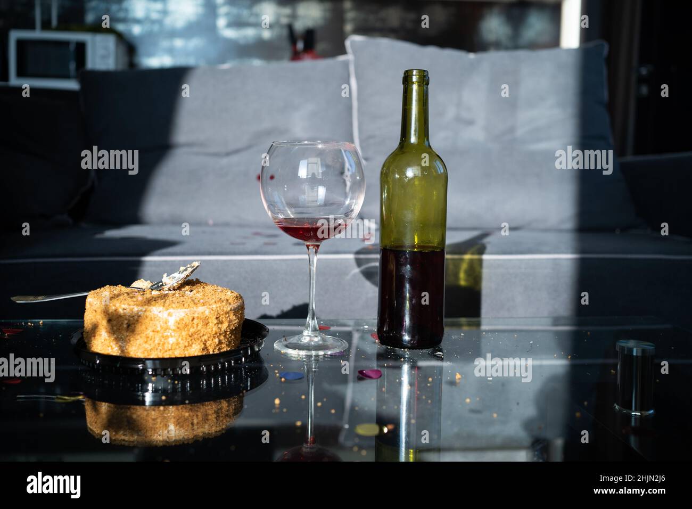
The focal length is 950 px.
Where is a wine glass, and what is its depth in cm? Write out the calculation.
Position in the image: (312, 212)
Edges: (310, 353), (312, 141)
Apparent size = √((312 − 310)² + (353 − 141)²) = 212 px
True size ≈ 22.7 cm
Distance = focal length × true size ÷ apparent size = 950 × 22.7 ÷ 212 = 101.7 cm
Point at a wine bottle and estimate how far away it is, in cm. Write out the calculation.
Position in the image: (412, 229)
Edges: (410, 347), (417, 69)
Apparent size = √((417 − 410)² + (347 − 69)²) = 278 px
True size ≈ 31.0 cm
Distance = focal length × true size ÷ apparent size = 950 × 31.0 ÷ 278 = 105.9 cm
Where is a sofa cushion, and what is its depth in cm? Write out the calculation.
Position in the image: (497, 131)
Edges: (352, 78), (626, 188)
Apparent size = √((626 − 352)² + (188 − 78)²) = 295 px
True size ≈ 64.3 cm
Distance = focal length × true size ÷ apparent size = 950 × 64.3 ÷ 295 = 207.1 cm
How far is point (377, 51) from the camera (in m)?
2.080
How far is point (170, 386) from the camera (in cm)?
91.2
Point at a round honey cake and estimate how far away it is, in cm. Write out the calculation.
Position in the image: (164, 320)
Edges: (85, 322), (244, 318)
Apparent size = √((244 − 85)² + (322 − 318)²) = 159 px
True size ≈ 15.6 cm
Distance = focal length × true size ÷ apparent size = 950 × 15.6 ÷ 159 = 93.2 cm
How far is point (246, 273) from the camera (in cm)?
158.0
